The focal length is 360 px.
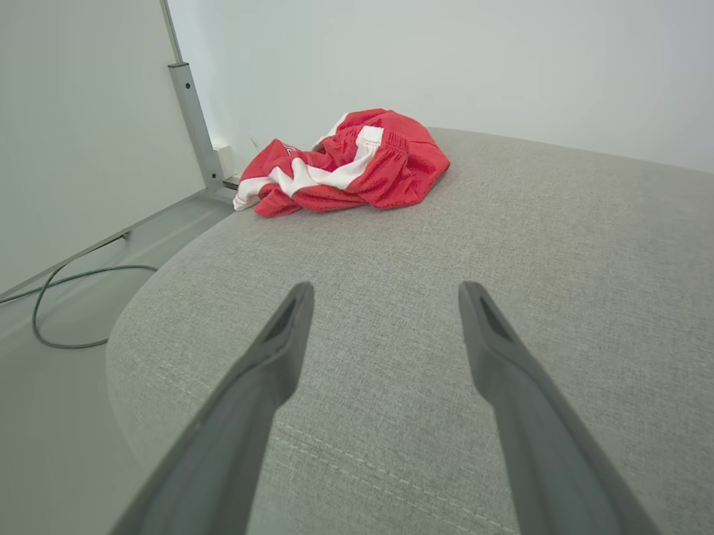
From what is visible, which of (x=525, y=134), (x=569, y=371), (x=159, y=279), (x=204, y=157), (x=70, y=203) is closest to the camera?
(x=569, y=371)

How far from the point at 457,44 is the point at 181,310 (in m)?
0.624

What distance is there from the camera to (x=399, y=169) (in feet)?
1.023

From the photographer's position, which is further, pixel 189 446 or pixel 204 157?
pixel 204 157

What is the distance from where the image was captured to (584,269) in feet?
0.812

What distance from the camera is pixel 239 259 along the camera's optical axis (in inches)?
11.98

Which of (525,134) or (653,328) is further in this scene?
(525,134)

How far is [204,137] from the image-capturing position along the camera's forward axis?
0.928 metres

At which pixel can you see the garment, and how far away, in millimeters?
[352,163], 311 millimeters

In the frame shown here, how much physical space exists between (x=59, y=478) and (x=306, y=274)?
54.3cm

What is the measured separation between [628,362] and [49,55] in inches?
36.66

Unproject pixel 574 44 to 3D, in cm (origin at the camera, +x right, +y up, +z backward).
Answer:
(33.6, 34.8, -54.4)

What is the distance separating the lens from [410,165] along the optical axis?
0.359 meters

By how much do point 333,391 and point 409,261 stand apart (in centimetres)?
11.2

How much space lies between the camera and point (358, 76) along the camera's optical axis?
2.430ft

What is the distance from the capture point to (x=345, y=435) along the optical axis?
19.1cm

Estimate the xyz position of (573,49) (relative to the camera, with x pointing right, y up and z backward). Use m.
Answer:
(0.336, 0.342, -0.548)

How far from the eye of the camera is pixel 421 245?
28.4cm
